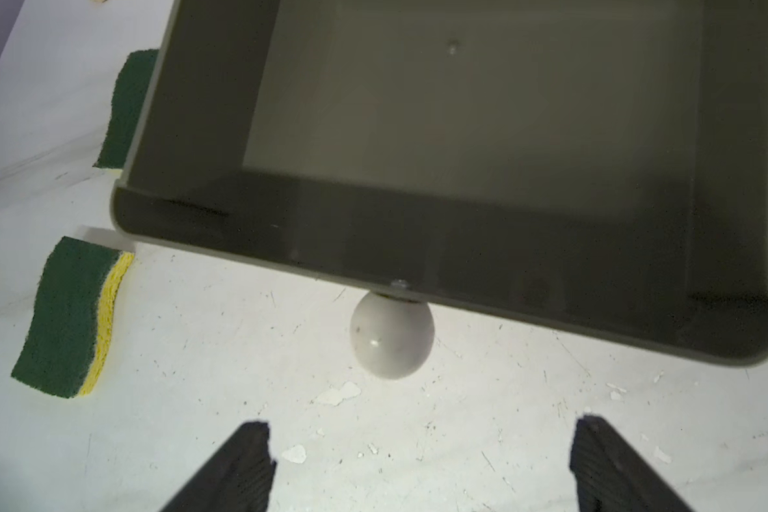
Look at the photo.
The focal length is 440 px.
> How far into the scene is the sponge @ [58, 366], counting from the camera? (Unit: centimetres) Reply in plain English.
The sponge @ [58, 366] sits about 34.6 cm away.
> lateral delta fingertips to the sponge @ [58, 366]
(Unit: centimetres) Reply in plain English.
Best guess: 28.6 cm left.
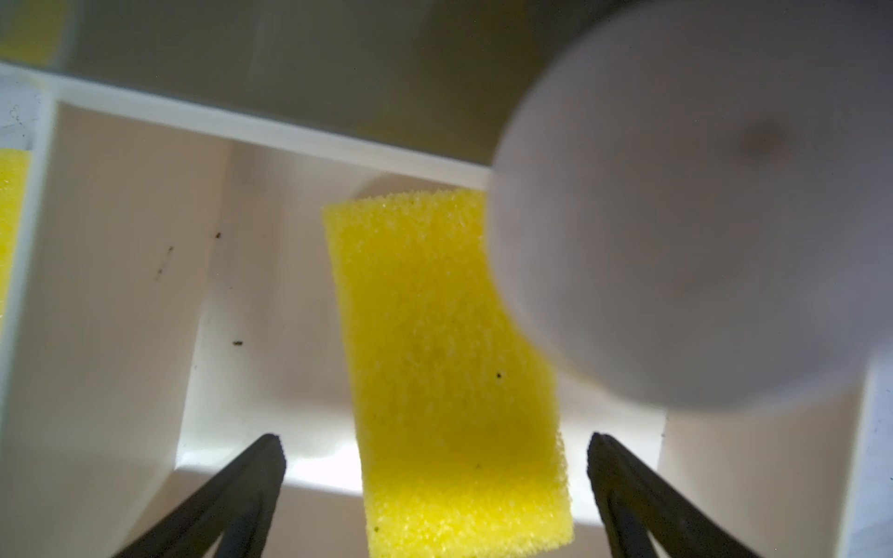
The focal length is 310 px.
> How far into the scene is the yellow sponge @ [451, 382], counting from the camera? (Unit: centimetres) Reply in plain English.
The yellow sponge @ [451, 382] sits about 10.1 cm away.
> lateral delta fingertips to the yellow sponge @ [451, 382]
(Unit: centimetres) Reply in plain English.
Best guess: 0.4 cm right.
